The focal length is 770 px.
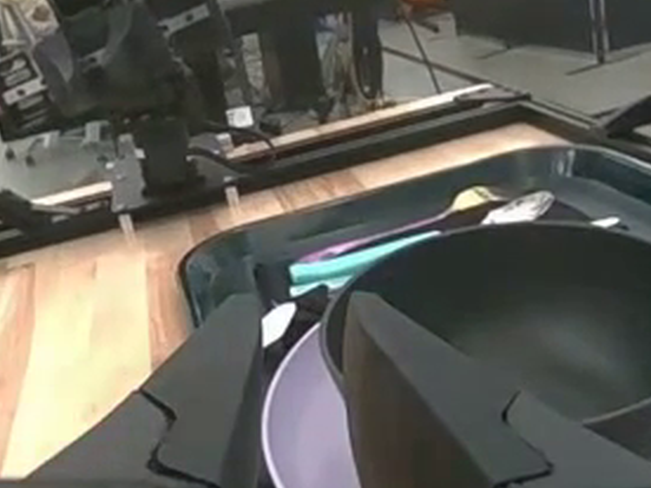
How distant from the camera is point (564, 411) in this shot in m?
0.346

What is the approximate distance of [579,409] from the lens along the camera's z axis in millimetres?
344

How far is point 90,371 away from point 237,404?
1.497 feet

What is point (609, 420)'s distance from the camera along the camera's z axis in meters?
0.252

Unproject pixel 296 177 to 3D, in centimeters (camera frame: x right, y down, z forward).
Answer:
(-3.3, -6.8, 78.4)

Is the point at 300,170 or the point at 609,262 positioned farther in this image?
the point at 300,170

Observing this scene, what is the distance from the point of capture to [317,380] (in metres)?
0.402

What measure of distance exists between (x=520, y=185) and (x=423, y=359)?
59.2 cm

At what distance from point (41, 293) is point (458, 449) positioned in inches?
24.46

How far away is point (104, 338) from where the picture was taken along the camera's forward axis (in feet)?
1.767

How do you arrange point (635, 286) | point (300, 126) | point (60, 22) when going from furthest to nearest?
point (300, 126) → point (60, 22) → point (635, 286)

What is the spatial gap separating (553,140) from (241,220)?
0.299 metres

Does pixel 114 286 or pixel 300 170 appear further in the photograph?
pixel 300 170

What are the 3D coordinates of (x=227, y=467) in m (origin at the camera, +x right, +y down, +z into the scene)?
(-0.009, 0.019, 0.066)

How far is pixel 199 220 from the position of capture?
73.1 centimetres

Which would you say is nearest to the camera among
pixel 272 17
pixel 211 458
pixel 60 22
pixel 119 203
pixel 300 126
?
pixel 211 458

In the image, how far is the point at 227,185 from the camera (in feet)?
2.510

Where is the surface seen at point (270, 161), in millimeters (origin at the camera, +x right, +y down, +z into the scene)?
(-61, -87, 799)

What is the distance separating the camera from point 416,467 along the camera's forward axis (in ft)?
0.264

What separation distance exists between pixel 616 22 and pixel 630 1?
4.71 inches

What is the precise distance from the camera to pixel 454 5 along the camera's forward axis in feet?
15.379

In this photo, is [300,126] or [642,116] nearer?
[642,116]

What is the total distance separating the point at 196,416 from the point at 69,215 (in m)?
0.721
